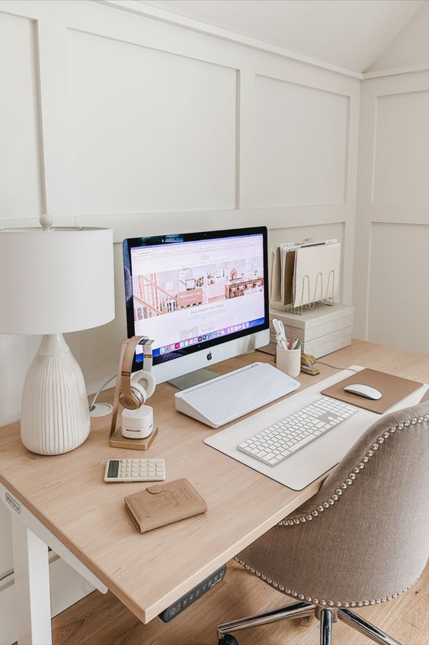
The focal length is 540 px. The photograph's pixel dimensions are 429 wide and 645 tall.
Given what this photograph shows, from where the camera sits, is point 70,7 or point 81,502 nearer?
point 81,502

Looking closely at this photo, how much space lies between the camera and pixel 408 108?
237 centimetres

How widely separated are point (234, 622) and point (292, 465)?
0.61 m

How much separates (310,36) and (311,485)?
5.77ft

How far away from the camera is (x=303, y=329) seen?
5.98ft

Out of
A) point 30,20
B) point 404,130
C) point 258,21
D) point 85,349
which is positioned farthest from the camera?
point 404,130

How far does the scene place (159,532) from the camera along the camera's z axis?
958 mm

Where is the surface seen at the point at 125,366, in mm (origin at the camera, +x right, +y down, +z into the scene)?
(-204, 101, 1234)

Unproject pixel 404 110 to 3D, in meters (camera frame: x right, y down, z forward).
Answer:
(0.84, -0.94, 2.39)

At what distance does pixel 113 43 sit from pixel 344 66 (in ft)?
4.11

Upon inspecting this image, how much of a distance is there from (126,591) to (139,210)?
1.14 m

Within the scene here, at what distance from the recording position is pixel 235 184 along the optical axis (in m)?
1.98

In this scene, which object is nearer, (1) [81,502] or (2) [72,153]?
(1) [81,502]

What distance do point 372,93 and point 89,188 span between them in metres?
1.58

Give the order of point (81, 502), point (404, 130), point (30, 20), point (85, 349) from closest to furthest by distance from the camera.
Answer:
1. point (81, 502)
2. point (30, 20)
3. point (85, 349)
4. point (404, 130)

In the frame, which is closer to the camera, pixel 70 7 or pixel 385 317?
pixel 70 7

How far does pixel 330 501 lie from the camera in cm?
108

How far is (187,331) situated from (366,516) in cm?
69

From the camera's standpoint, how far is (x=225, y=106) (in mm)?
1872

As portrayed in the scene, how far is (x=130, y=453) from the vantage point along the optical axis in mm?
1234

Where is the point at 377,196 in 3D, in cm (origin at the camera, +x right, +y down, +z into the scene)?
(78, -60, 256)

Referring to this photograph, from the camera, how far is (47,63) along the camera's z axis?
1358mm

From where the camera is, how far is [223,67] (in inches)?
72.4
